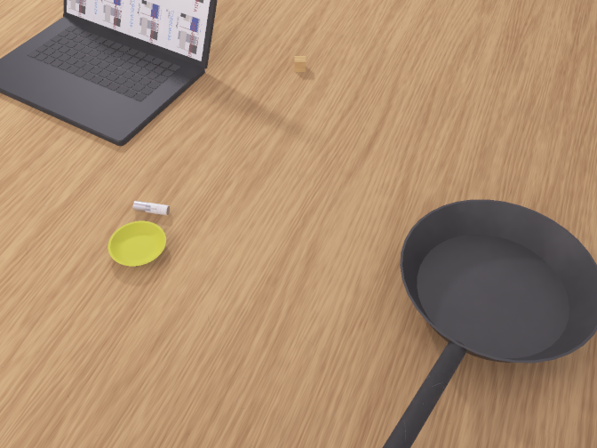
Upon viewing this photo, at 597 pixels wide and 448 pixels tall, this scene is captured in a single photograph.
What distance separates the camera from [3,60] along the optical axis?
3.499ft

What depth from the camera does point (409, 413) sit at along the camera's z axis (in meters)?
0.603

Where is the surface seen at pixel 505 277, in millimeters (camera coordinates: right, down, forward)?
(265, 69, 785)

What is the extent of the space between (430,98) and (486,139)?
0.411 feet

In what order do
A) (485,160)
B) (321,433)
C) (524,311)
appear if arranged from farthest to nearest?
(485,160) → (524,311) → (321,433)

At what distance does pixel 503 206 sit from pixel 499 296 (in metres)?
0.125

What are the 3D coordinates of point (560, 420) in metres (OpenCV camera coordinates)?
(0.284, 0.213, 0.669)

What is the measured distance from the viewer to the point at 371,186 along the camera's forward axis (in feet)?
2.929

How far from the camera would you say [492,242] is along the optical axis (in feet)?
2.698

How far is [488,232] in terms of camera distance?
82.9cm

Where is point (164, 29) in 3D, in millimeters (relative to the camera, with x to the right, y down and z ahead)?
(-238, -345, 1067)

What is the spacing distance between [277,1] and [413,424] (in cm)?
91.6

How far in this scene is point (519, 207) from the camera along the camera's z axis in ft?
2.656

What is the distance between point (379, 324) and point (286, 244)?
0.170 metres

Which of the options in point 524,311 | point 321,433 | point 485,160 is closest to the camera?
point 321,433

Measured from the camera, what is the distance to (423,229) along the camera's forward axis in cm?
79.6

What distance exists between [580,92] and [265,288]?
65.9 centimetres

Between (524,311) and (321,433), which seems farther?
(524,311)

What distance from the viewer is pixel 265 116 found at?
3.258 feet

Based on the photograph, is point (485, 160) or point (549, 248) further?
point (485, 160)

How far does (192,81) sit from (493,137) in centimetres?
50.8

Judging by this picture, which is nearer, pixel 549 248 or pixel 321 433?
pixel 321 433

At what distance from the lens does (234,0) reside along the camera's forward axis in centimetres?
122.6
